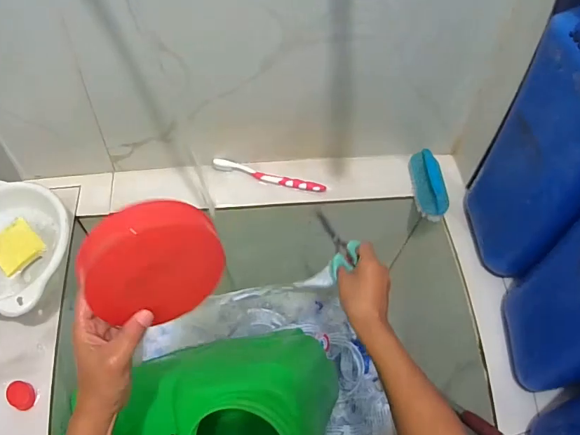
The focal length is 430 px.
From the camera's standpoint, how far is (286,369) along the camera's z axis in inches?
19.94

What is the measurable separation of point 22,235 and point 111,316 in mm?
334

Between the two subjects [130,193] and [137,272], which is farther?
[130,193]

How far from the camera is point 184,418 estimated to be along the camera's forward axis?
1.468 feet

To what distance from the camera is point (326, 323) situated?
933mm

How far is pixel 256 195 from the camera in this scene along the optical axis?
0.659 metres

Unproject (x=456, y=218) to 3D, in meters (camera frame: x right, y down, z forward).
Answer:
(0.274, 0.003, 0.674)

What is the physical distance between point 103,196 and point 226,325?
409 millimetres

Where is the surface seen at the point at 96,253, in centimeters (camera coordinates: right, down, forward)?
(-14.7, 2.8, 30.6)

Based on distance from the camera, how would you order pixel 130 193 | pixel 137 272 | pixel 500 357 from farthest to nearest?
pixel 130 193
pixel 500 357
pixel 137 272

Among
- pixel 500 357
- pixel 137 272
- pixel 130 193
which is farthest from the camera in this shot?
pixel 130 193

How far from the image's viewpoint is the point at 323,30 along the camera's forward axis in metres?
0.507

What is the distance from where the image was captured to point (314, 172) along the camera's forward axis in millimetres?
695

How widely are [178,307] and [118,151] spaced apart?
37.0cm

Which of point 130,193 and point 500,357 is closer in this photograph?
point 500,357

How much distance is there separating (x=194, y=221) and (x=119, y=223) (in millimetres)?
60

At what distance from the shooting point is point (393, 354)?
0.457m

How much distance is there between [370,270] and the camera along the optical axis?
1.750 feet

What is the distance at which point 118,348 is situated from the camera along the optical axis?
1.091 feet

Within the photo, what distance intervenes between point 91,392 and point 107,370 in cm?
2.6

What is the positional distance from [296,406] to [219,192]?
1.135ft

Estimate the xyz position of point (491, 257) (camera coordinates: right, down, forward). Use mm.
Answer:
(309, 62, 605)
